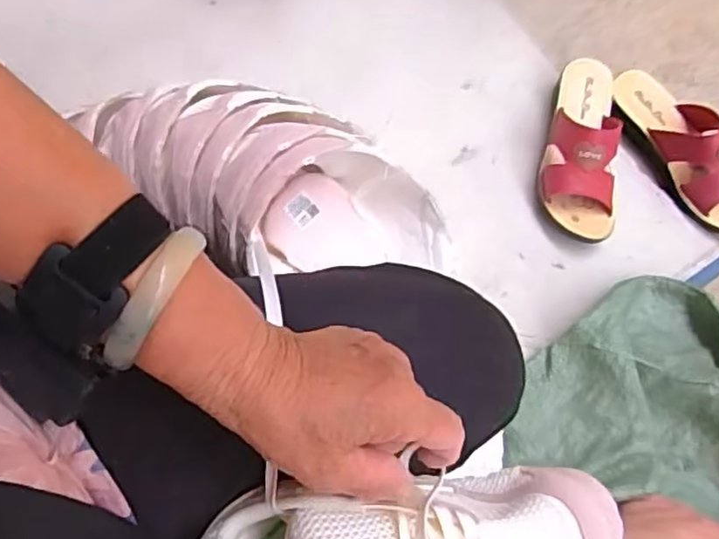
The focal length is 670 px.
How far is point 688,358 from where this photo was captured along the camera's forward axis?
75.8 centimetres

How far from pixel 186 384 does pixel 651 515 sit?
0.55m

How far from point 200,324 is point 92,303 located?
42mm

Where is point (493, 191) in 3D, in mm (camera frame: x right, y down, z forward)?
(158, -92, 815)

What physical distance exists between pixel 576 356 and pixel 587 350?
1.3 centimetres

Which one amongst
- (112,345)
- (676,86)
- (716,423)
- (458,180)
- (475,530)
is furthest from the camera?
(676,86)

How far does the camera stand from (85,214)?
0.24 meters

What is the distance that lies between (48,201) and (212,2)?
0.72 m

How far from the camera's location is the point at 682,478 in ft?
2.40

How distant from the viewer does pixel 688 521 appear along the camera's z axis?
642mm

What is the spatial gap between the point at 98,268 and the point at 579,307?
633 mm

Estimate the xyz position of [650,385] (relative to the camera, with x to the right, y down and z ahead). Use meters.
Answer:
(0.309, 0.125, 0.733)

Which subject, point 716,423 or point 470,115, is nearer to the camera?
point 716,423

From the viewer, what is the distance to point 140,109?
0.54m

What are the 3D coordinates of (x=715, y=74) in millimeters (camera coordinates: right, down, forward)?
(455, -249, 908)

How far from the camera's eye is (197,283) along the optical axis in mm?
264

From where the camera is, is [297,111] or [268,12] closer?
[297,111]

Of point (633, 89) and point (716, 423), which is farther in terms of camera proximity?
point (633, 89)

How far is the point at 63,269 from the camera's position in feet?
0.80

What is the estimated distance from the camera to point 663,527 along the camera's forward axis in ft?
2.07

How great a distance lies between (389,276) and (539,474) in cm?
14.8

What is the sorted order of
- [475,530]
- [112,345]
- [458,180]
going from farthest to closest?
[458,180] → [475,530] → [112,345]

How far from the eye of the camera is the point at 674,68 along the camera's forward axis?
0.91m
